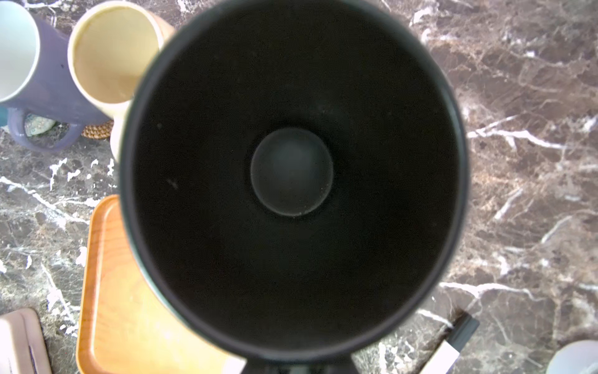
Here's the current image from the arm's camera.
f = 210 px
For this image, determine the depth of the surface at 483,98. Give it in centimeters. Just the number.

24.1

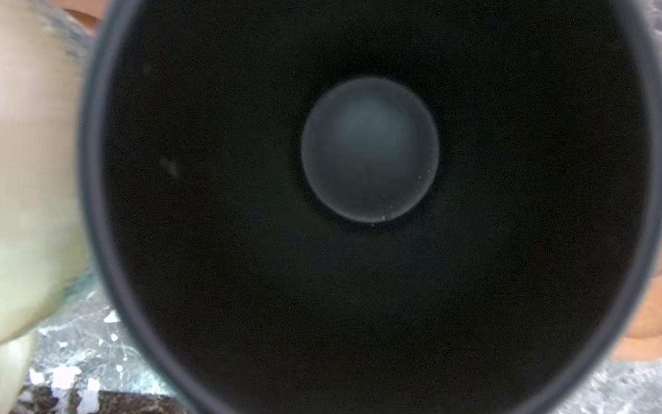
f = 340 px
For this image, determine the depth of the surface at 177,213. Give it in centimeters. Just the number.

7.0

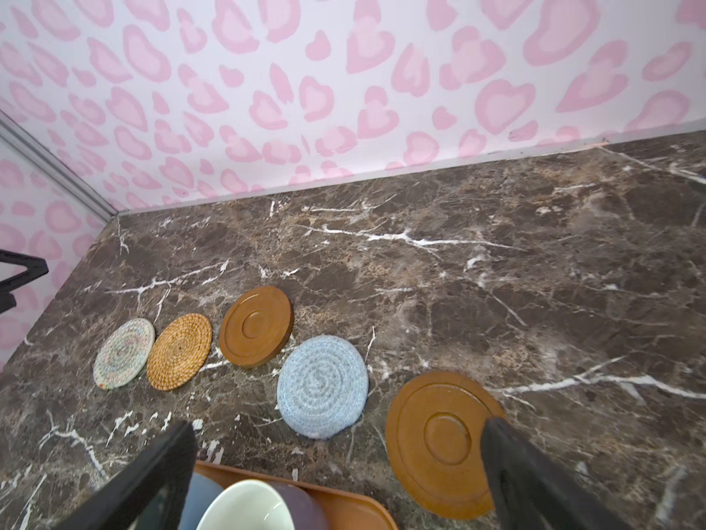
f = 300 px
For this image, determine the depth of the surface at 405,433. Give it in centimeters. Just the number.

28.2

